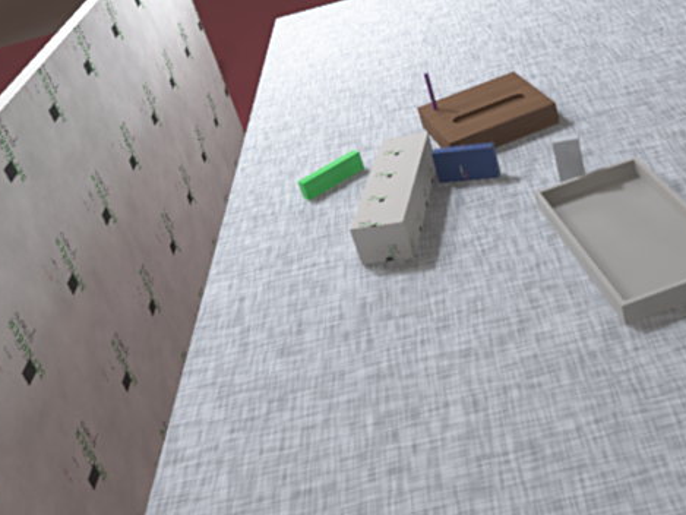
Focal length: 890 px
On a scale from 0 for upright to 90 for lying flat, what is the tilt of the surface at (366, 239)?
0 degrees

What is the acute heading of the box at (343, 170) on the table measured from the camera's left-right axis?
33 degrees

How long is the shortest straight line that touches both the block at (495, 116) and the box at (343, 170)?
99 millimetres

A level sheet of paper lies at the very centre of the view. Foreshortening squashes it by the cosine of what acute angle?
59 degrees

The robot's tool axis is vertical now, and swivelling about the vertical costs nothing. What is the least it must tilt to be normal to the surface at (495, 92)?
1 degree

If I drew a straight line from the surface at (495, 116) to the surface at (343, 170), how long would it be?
204 millimetres

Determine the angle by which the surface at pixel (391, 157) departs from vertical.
90 degrees

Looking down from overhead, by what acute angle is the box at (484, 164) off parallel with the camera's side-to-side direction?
19 degrees

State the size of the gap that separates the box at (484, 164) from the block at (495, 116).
32 millimetres

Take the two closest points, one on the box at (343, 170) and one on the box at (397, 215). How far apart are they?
45 millimetres

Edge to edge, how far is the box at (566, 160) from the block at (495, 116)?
134 millimetres

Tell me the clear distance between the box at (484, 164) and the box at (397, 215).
9 millimetres

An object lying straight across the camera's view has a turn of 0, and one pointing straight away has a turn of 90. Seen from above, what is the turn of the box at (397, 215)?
77 degrees

